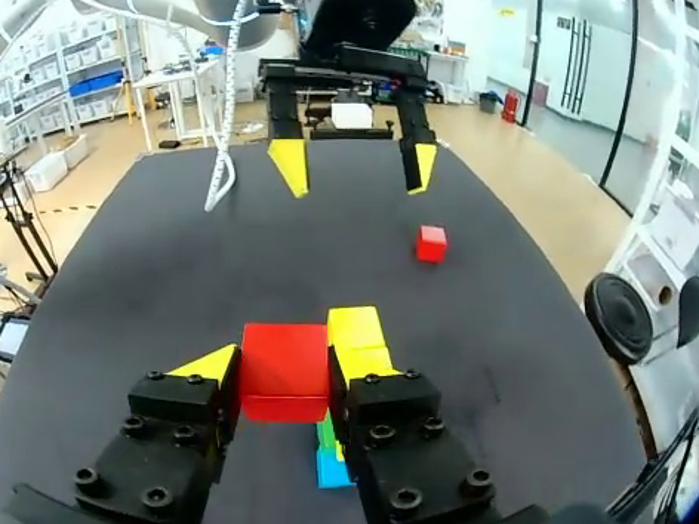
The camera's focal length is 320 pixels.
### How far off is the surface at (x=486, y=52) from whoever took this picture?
Its depth is about 369.1 centimeters.

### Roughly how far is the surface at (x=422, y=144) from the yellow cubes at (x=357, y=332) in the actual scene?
It's about 14.5 centimeters.

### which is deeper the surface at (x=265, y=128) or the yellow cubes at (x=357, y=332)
Looks like the surface at (x=265, y=128).

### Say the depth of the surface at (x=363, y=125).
The camera is 241.8 centimeters from the surface at (x=363, y=125).

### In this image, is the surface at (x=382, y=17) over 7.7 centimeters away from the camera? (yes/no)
yes

